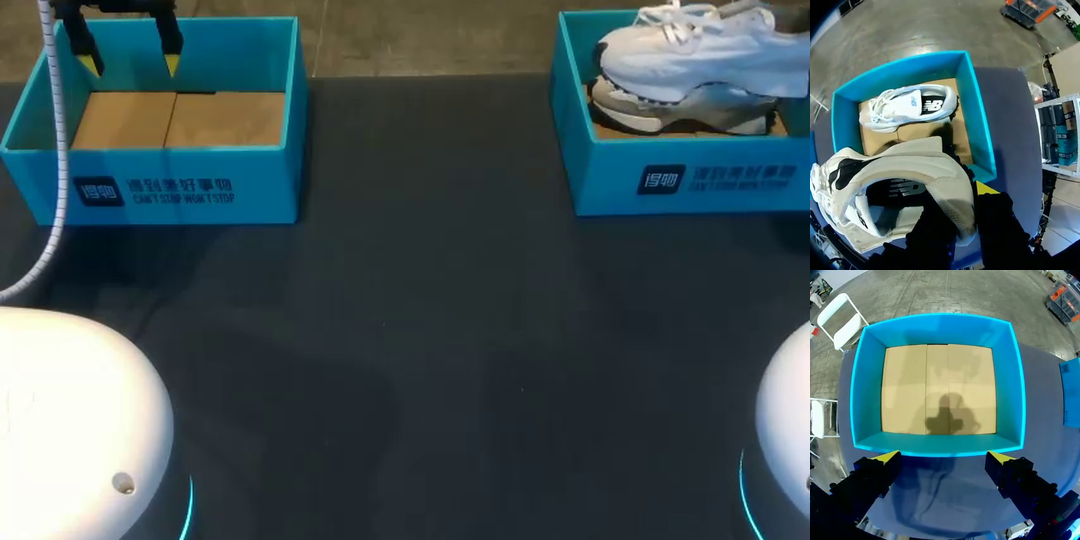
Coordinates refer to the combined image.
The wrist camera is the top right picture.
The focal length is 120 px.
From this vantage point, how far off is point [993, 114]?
36.9 cm.
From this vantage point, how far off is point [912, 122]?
34.7 cm.
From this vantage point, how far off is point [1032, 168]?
37.8 cm.
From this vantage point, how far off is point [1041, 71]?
127.1 cm.
